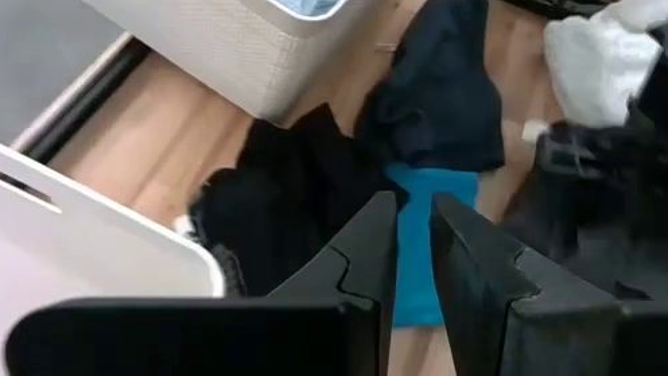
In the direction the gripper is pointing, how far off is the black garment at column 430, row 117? roughly 13.9 inches
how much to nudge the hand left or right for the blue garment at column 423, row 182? right: 1.4 inches
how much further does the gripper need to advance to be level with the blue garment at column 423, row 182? roughly 12.3 inches
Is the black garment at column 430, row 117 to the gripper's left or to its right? right
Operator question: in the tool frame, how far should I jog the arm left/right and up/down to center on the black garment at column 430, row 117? right: 1.8 inches, down: 3.4 inches
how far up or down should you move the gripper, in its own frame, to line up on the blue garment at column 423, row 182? down: 5.6 inches
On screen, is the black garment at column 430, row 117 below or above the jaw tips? above
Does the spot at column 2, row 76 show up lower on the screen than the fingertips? no
